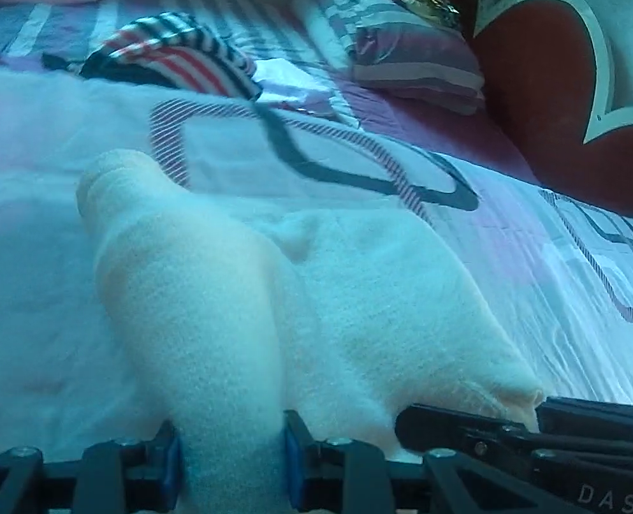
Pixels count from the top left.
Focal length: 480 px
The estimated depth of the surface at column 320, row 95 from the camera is 111.7 cm.
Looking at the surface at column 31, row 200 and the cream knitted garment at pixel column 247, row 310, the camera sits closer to the cream knitted garment at pixel column 247, row 310.
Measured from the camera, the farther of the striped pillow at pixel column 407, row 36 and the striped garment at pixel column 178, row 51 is the striped pillow.
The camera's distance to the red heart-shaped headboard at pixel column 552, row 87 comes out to 141.8 cm.
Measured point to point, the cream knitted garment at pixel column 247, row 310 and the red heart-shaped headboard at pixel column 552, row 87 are 164.5 cm apart.
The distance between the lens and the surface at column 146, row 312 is 13.4 cm.
